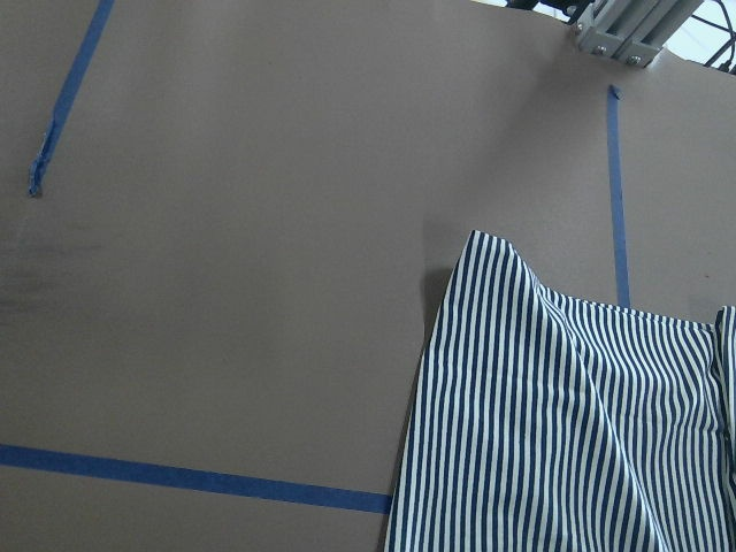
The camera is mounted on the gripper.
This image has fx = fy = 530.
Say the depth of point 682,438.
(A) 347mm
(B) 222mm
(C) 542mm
(A) 347mm
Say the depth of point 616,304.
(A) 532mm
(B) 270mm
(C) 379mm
(C) 379mm
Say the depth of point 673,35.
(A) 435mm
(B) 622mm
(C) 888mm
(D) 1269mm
(A) 435mm
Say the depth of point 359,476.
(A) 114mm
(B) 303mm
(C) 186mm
(B) 303mm
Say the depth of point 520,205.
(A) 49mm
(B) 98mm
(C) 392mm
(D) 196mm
(C) 392mm
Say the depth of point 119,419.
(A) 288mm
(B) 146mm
(A) 288mm
